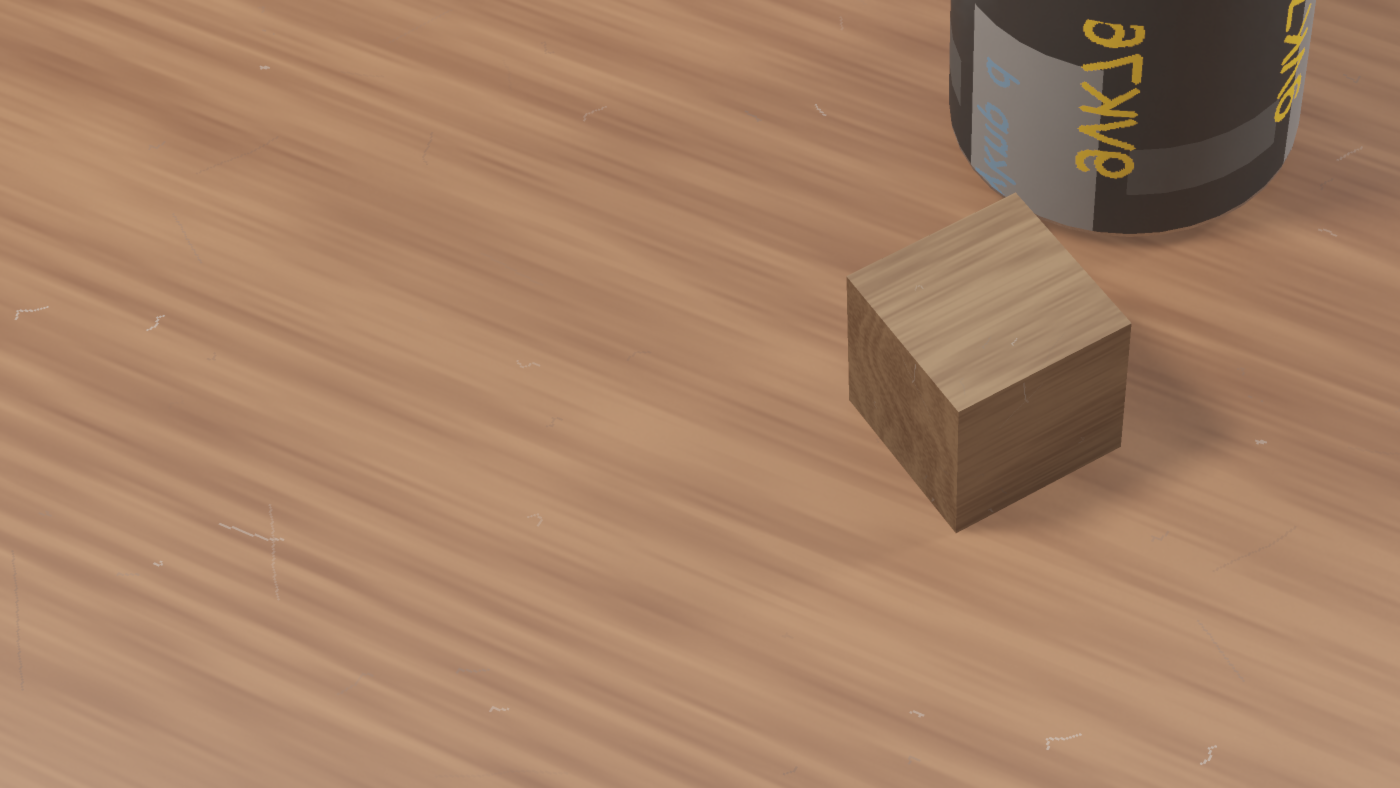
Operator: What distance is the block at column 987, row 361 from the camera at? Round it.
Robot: ~62 cm
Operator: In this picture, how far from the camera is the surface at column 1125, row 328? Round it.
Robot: ~63 cm
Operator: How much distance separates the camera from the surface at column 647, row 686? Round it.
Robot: ~63 cm
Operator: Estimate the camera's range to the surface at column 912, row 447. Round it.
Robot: ~65 cm
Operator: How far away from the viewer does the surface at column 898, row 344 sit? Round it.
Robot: ~63 cm
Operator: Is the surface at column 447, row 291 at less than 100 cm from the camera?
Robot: Yes
